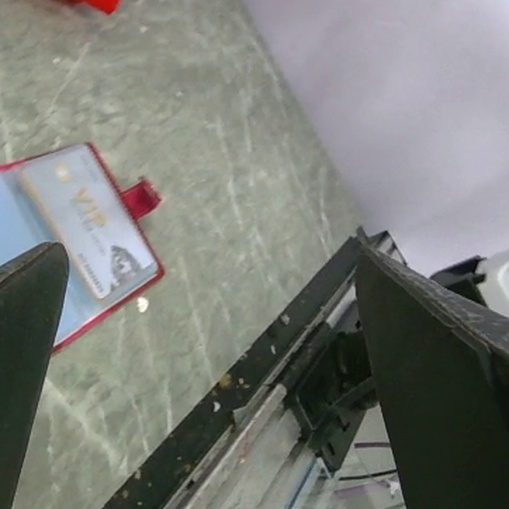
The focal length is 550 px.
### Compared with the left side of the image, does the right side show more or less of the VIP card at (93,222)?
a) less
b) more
a

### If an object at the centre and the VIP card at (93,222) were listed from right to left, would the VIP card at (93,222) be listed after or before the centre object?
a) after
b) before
a

